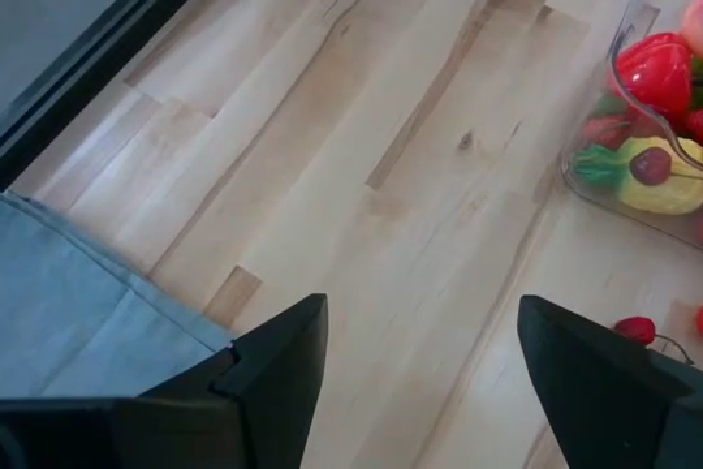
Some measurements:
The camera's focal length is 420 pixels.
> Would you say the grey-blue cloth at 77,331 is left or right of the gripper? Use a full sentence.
Relative to my fingers, the grey-blue cloth at 77,331 is on my left.
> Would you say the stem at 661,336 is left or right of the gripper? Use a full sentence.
Relative to my fingers, the stem at 661,336 is on my right.
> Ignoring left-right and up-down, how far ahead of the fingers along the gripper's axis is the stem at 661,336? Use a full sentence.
The axial distance from the jaws to the stem at 661,336 is 13.2 centimeters.
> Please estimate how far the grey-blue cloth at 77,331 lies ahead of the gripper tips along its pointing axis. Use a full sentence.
The approach-axis offset between the TCP and the grey-blue cloth at 77,331 is 13.2 centimeters.
